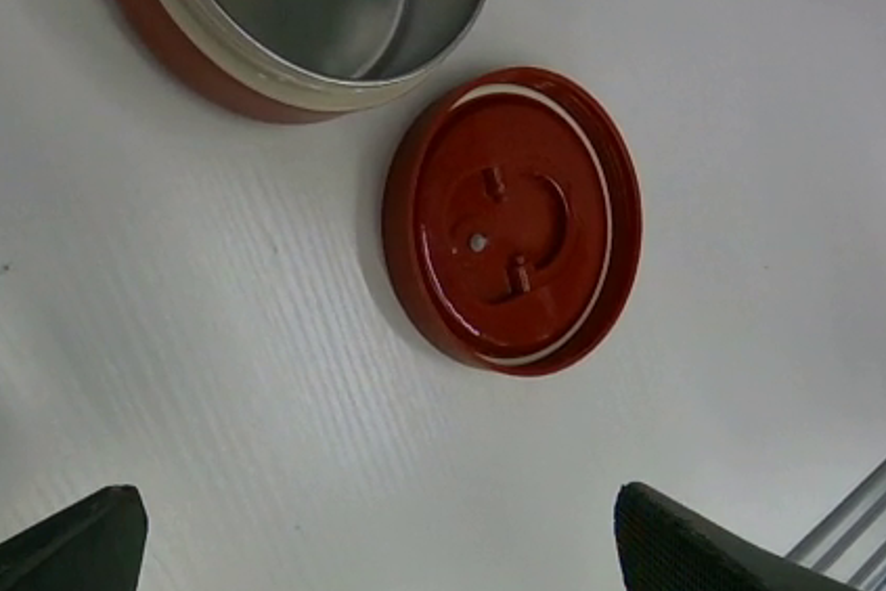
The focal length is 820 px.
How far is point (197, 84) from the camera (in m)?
0.248
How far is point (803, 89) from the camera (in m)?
0.414
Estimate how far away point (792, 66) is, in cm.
40.9
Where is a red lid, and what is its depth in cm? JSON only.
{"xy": [512, 191], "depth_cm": 32.2}
